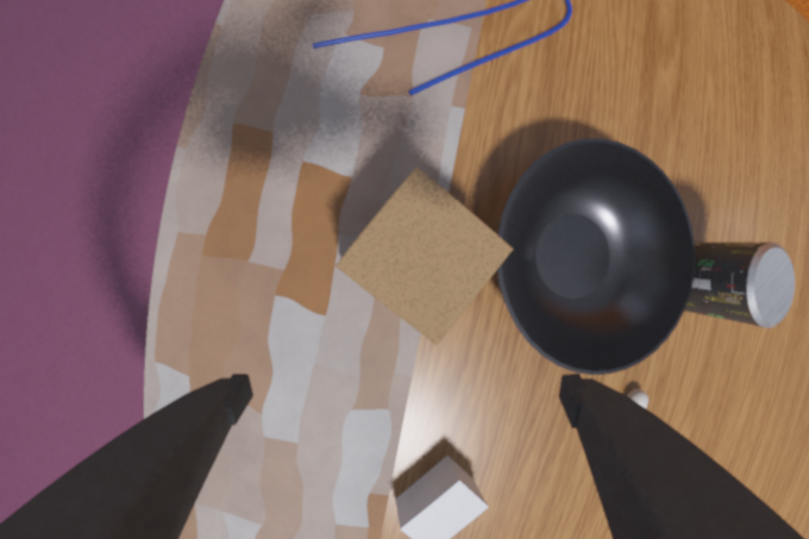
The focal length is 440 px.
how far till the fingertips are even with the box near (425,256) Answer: 5.4 inches
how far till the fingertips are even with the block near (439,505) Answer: 5.2 inches
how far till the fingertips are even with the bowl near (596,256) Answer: 9.8 inches
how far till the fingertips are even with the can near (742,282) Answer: 6.0 inches
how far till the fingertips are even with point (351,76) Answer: 10.1 inches
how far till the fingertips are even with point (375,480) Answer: 6.7 inches
